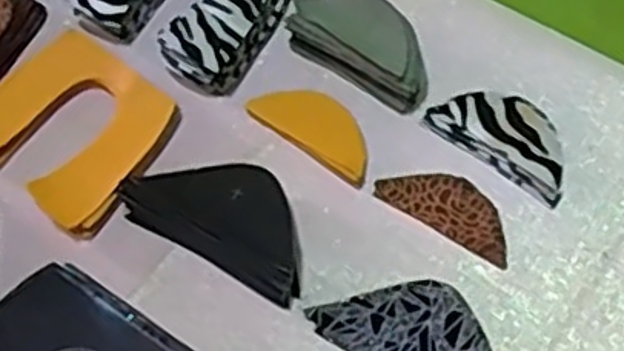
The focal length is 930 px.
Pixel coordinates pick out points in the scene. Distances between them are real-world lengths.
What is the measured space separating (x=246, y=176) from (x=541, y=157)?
213 mm

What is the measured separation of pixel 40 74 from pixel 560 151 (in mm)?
412

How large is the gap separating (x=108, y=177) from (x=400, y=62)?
9.16 inches

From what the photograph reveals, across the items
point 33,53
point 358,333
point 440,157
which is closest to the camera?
point 358,333

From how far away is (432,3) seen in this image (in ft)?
2.53

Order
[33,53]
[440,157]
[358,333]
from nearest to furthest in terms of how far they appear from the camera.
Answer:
[358,333] < [440,157] < [33,53]

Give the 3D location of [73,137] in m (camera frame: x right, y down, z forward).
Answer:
(-0.188, -0.030, 0.747)

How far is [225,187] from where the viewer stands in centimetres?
67.5

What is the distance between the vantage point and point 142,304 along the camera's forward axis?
663mm

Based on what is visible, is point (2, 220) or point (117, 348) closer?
point (117, 348)

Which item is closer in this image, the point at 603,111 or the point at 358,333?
the point at 358,333

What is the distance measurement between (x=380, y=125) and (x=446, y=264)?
0.413ft

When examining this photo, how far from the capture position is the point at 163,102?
72.1 centimetres

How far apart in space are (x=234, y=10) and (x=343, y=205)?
0.582 ft

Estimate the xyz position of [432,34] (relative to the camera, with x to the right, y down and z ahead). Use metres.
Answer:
(0.098, -0.114, 0.747)

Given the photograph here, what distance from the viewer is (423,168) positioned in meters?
0.68

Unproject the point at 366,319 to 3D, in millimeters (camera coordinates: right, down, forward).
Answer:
(36, 96, 620)

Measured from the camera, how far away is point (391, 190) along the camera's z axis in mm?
676

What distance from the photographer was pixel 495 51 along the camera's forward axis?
734 millimetres

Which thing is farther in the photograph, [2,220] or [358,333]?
[2,220]

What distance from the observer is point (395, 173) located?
68.2 cm

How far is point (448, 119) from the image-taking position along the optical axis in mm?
687

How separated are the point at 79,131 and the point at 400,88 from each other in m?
0.26
